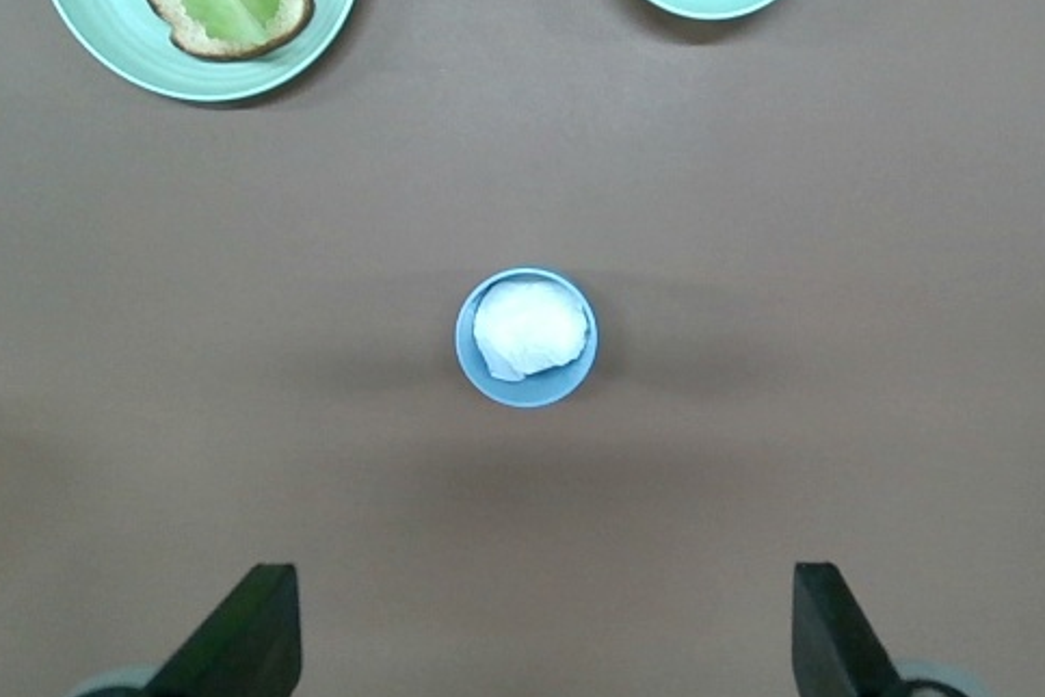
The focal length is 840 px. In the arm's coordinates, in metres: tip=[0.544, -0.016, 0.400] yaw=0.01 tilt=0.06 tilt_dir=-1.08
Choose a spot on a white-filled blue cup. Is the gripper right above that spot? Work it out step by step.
White-filled blue cup: pixel (539, 390)
Spot straight below the gripper: (569, 285)
Gap right in the picture ≈ -0.021 m
Gap up in the picture ≈ -0.064 m
Picture right, in the arm's axes = (cos(yaw), sin(yaw)) = (cos(0.01), sin(0.01)) = (1.000, 0.010)
Picture up, in the arm's axes = (-sin(yaw), cos(yaw)) = (-0.010, 1.000)
Move = gap right · picture right + gap up · picture up = -0.021 · (1.000, 0.010) + (-0.064) · (-0.010, 1.000) = (-0.020, -0.064) m
New position = tip + move = (0.544, -0.016) + (-0.020, -0.064) = (0.524, -0.080) m
Distance to move = √((-0.020)² + (-0.064)²) = 0.067 m
Lined up (within 0.02 m)? 0.067 ≥ 0.02, so no
